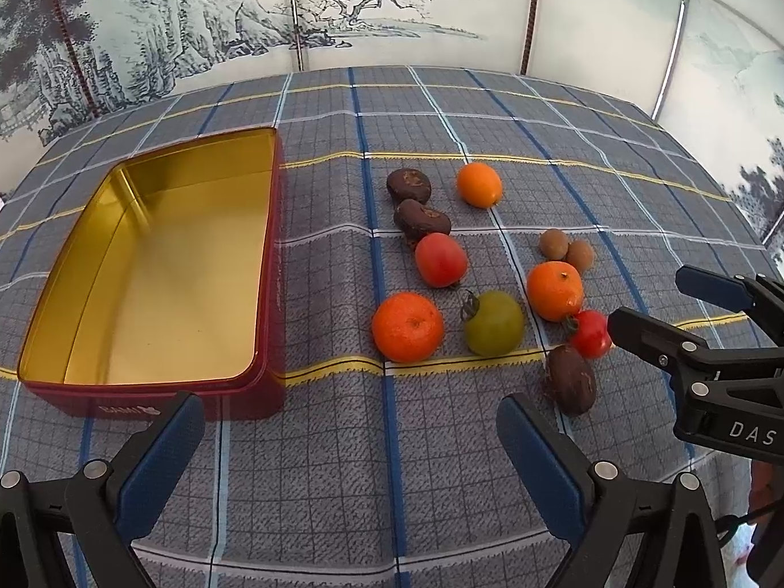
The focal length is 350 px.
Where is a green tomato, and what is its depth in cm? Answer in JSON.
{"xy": [494, 322], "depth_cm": 17.6}
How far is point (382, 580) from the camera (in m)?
0.117
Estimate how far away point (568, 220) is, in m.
0.268
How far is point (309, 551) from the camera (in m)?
0.127
